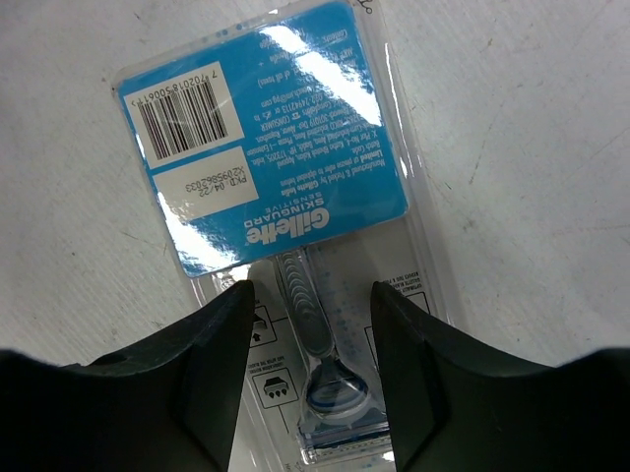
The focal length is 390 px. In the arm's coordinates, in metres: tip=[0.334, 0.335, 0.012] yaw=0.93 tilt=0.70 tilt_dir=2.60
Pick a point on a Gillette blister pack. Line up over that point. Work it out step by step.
Gillette blister pack: pixel (272, 130)
Going straight down, the gripper lands at: (305, 283)
Error right in the picture ≈ -0.010 m
Error up in the picture ≈ 0.056 m
Picture right, in the arm's axes = (cos(yaw), sin(yaw)) = (cos(0.93), sin(0.93)) = (0.598, 0.802)
Picture up, in the arm's axes = (-sin(yaw), cos(yaw)) = (-0.802, 0.598)
Move = error right × picture right + error up × picture up = -0.010 × (0.598, 0.802) + 0.056 × (-0.802, 0.598) = (-0.051, 0.025) m
Target = tip + move = (0.334, 0.335) + (-0.051, 0.025) = (0.283, 0.360) m
Distance to move = √((-0.051)² + 0.025²) = 0.057 m
Lined up to begin with (within 0.02 m)? 0.057 ≥ 0.02, so no
